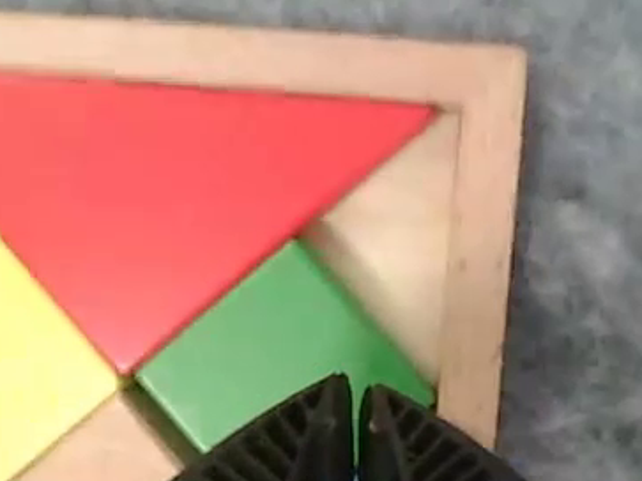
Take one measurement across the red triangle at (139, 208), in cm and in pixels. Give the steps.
Physical size ≈ 4.9 cm
Edges: (128, 371), (149, 85)
Size in the image = √((149 − 128)² + (371 − 85)²) = 287 px
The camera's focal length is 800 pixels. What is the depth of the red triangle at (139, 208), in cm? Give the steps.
Depth = focal length × physical size / size in the image = 800 × 4.9 / 287 = 13.7 cm
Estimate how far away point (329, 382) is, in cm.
12.2
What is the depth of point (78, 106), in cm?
13.7
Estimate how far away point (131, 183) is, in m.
0.14
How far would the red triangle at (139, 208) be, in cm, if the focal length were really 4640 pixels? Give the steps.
Depth = focal length × physical size / size in the image = 4640 × 4.9 / 287 = 79.2 cm
